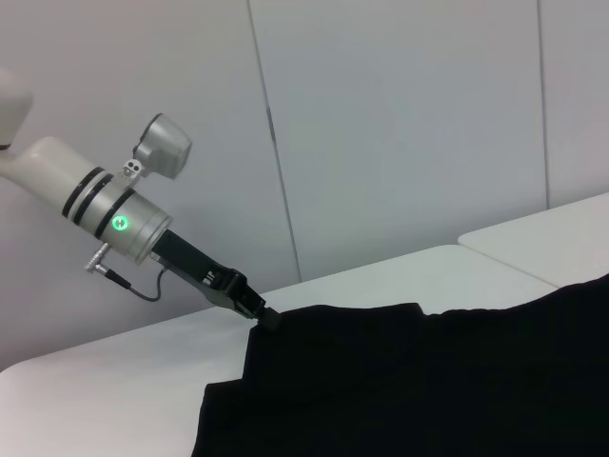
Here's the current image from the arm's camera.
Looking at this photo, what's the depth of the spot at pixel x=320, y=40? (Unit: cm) 73.4cm
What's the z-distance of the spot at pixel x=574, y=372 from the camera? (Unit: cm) 45.5cm
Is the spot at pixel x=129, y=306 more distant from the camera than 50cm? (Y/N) Y
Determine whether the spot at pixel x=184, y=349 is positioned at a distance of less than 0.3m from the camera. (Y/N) N
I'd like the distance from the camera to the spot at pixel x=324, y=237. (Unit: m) 0.814m
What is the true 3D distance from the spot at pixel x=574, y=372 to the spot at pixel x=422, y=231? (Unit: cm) 40.6cm
